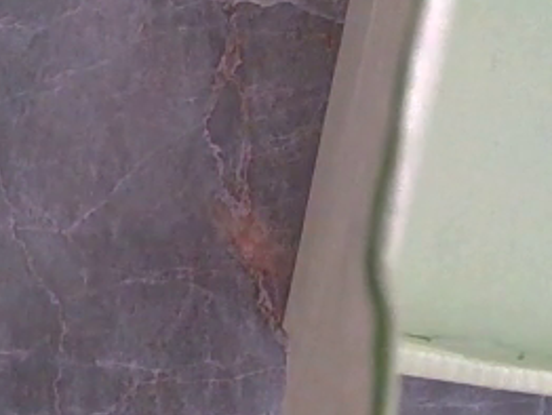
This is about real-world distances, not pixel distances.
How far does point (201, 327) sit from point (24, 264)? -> About 4.5 centimetres.
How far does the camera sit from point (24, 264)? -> About 20.0 centimetres.
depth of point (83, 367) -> About 20.1 centimetres.
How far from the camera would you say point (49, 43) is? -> About 20.4 centimetres.
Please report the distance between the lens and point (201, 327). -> About 20.6 centimetres.
